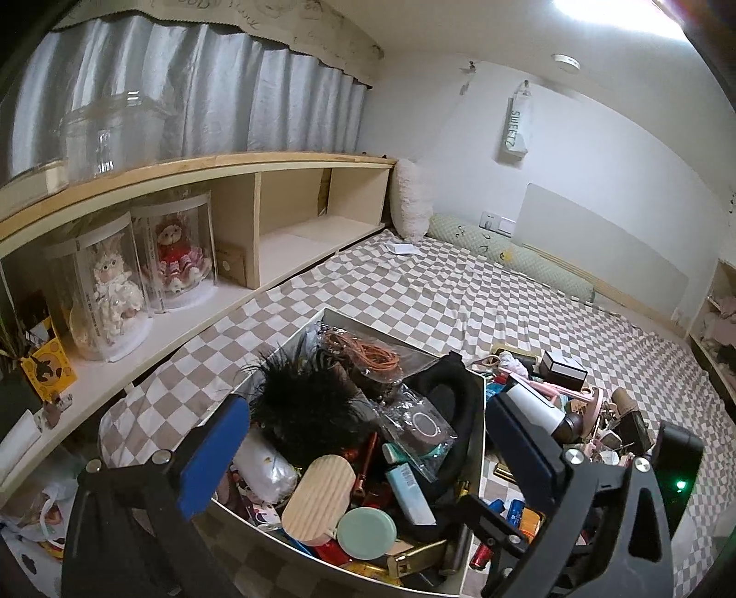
What depth does the camera see the checkered bed @ column 460, row 294 at? In metres, please. Reply in plain English.
I'd estimate 0.82 meters.
Which of these two is further from the camera: the surface at column 399, row 230, the white container @ column 474, row 478? Reply in plain English.
the surface at column 399, row 230
Estimate the camera's range to the surface at column 291, row 324. In metres, please. Reply in plain English.
Roughly 0.54 meters from the viewpoint.
What distance separates the surface at column 434, row 416 from the camera? In metres, please. Reply in plain English.
It's 0.26 meters away.
